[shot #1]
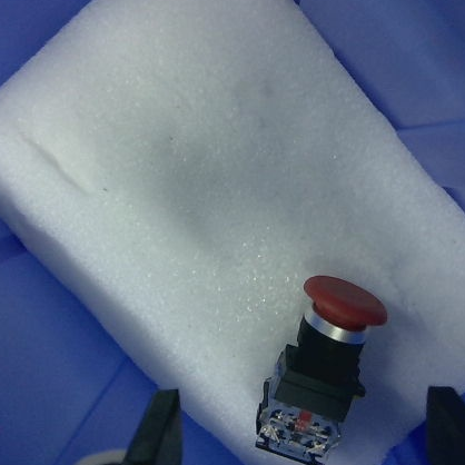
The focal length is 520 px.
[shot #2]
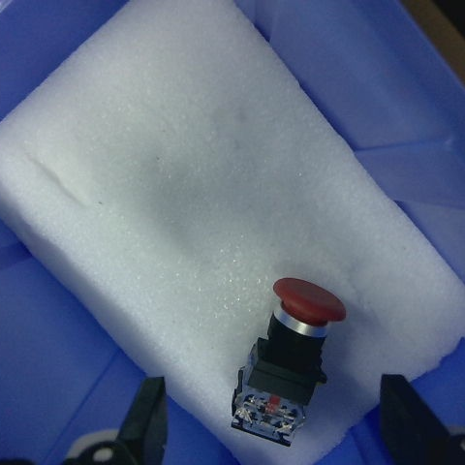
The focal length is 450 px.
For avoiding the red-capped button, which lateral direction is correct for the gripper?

Left.

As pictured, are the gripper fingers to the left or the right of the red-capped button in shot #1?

Left.

